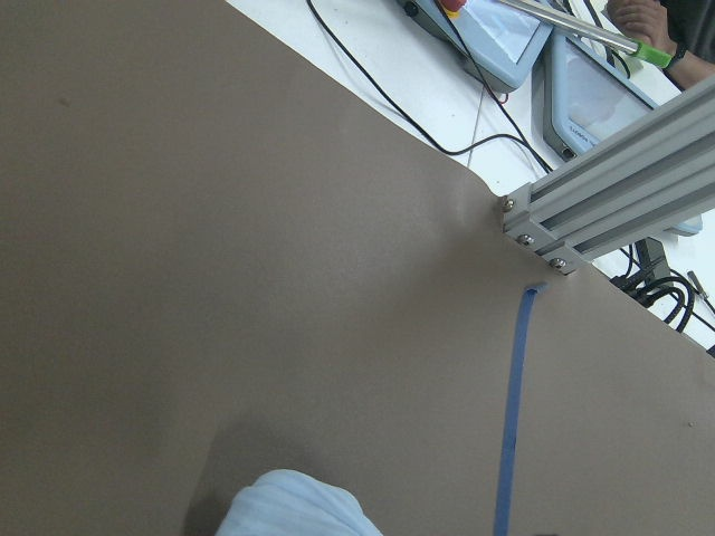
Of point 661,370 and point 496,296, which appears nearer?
point 496,296

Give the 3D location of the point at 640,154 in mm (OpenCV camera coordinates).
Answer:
(150, -62, 275)

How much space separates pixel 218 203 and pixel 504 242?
195 millimetres

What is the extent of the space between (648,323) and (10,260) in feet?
1.40

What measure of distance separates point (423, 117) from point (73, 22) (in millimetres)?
354

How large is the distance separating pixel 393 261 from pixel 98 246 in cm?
15.0

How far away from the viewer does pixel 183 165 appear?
0.24m

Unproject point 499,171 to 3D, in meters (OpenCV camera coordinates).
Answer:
(0.154, -0.109, 0.566)

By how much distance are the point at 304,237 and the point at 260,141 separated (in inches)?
2.25

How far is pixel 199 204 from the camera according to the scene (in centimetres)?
24.2

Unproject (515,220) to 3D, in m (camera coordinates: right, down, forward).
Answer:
(0.104, -0.034, 0.344)

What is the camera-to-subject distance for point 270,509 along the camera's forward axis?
185mm

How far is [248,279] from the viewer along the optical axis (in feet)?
0.79

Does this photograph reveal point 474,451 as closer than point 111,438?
No

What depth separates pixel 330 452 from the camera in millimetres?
232

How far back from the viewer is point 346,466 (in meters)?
0.23

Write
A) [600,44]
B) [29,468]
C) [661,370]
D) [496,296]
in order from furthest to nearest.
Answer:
[600,44] > [661,370] > [496,296] > [29,468]

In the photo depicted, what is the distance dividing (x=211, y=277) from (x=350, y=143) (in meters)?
0.13

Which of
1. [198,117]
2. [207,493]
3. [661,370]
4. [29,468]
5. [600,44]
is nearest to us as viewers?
[29,468]

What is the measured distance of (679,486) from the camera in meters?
0.36

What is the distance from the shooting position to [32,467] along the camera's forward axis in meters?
0.17

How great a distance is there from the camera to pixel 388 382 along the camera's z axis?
0.860 feet

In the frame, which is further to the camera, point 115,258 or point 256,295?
point 256,295
